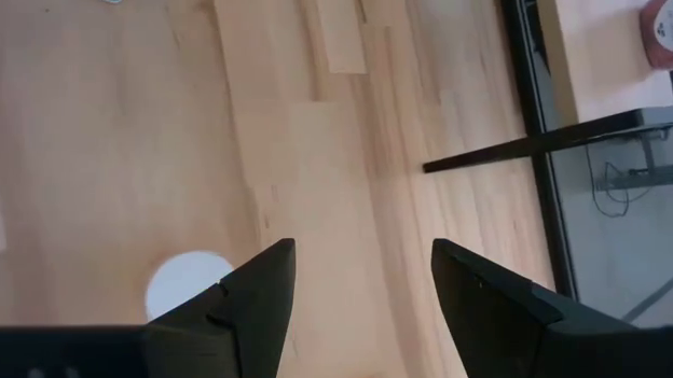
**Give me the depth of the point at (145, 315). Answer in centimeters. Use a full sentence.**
From the viewpoint of this photo, the point at (145, 315) is 22.1 centimeters away.

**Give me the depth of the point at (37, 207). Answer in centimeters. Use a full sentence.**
From the viewpoint of this photo, the point at (37, 207) is 19.9 centimeters away.

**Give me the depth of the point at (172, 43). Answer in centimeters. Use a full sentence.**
From the viewpoint of this photo, the point at (172, 43) is 24.7 centimeters away.

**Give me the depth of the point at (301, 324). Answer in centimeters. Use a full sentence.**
From the viewpoint of this photo, the point at (301, 324) is 27.5 centimeters away.

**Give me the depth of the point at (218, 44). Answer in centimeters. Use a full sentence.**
From the viewpoint of this photo, the point at (218, 44) is 26.5 centimeters away.

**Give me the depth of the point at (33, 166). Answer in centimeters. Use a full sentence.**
From the viewpoint of this photo, the point at (33, 166) is 20.1 centimeters away.

